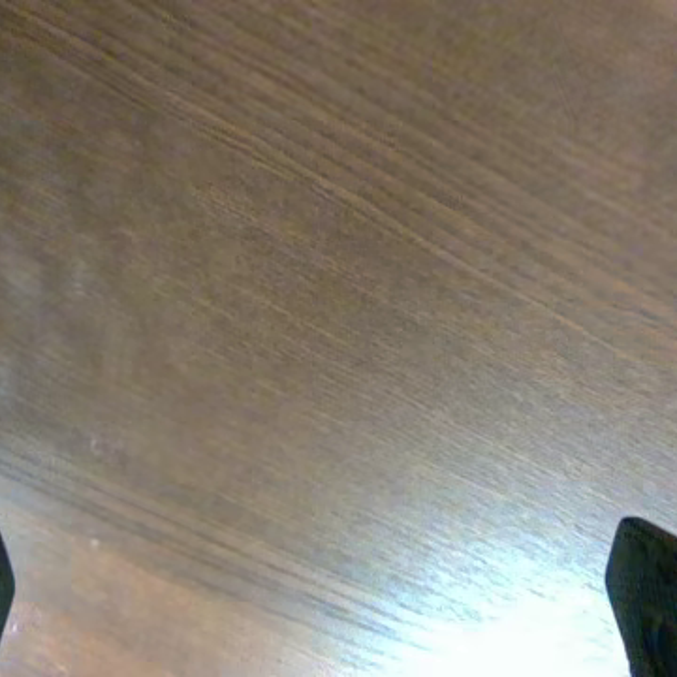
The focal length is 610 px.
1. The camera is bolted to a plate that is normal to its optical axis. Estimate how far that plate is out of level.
About 14 degrees
